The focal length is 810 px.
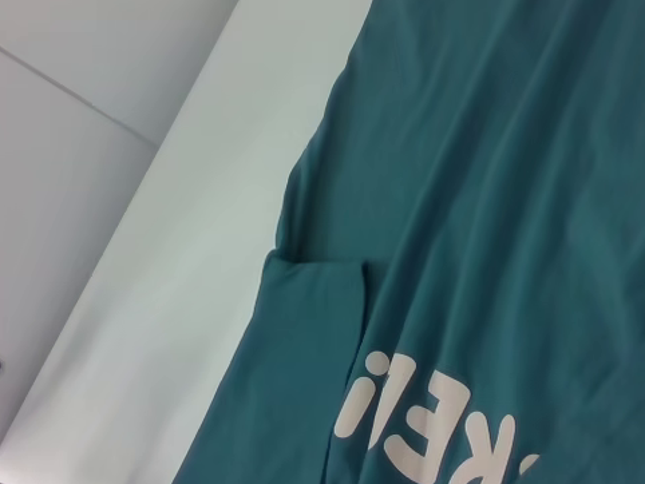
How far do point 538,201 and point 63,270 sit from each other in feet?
2.36

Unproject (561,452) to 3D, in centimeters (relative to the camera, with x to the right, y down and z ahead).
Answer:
(9.7, 8.6, 33.2)

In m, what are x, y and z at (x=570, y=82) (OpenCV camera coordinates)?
(0.130, -0.084, 0.430)

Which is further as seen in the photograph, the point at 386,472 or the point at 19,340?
the point at 19,340

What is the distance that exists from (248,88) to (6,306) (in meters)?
0.41

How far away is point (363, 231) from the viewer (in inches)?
20.32

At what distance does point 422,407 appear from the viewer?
1.322ft

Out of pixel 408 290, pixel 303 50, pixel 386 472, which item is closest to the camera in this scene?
pixel 386 472

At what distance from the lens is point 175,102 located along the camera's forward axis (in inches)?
40.07

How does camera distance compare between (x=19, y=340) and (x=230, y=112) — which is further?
(x=19, y=340)

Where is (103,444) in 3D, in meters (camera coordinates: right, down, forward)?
(-0.188, 0.174, 0.694)

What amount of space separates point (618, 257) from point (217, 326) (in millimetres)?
351

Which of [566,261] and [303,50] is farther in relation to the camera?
[303,50]

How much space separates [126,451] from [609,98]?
46.0 cm

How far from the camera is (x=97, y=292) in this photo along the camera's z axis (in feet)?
2.89

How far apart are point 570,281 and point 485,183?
0.09 metres

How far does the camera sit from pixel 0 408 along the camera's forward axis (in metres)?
0.97

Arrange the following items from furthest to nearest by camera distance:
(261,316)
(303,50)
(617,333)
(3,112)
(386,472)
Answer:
(3,112)
(303,50)
(261,316)
(386,472)
(617,333)

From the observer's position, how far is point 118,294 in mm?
823

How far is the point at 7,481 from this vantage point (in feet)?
2.69

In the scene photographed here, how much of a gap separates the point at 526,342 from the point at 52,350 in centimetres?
67.0

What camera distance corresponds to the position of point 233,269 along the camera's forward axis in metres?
0.65

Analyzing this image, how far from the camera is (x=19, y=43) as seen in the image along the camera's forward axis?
914 mm
